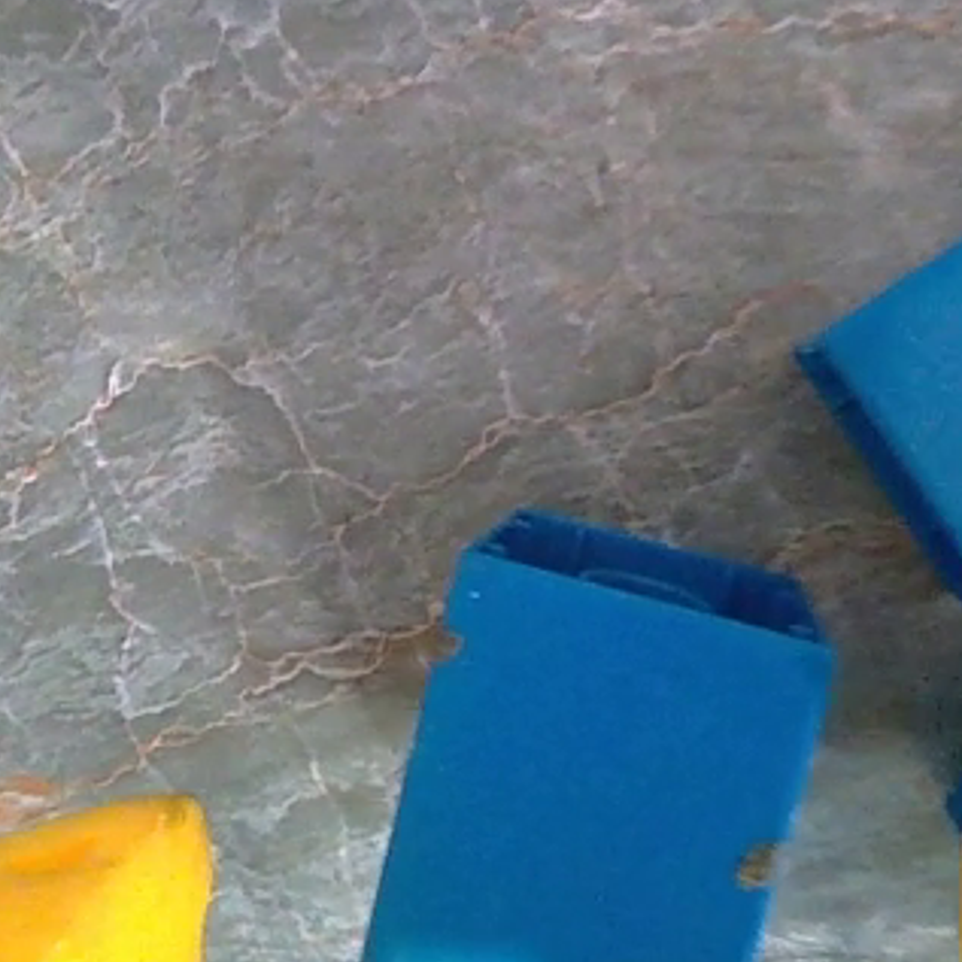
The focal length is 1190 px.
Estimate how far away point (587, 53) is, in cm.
12.6
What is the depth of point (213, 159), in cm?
13.0
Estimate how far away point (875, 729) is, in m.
0.12
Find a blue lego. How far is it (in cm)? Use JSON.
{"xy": [596, 799], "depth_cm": 9.6}
